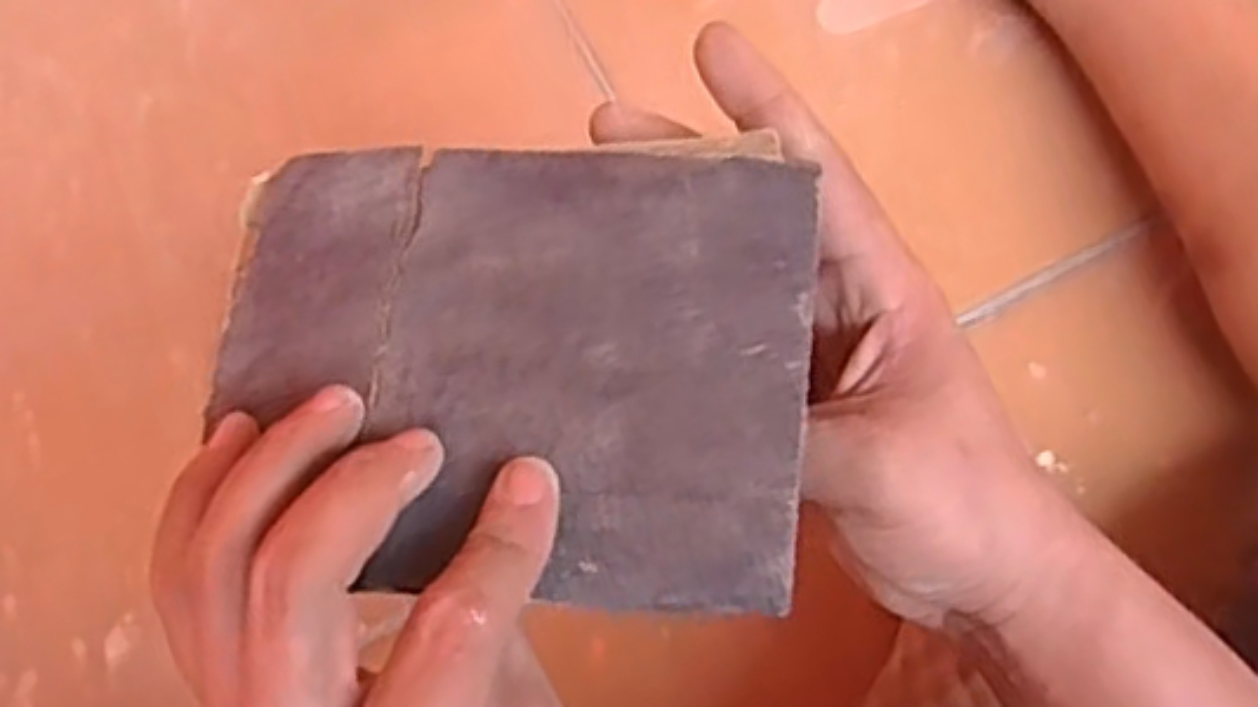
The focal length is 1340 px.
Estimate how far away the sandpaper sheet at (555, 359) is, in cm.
31.0
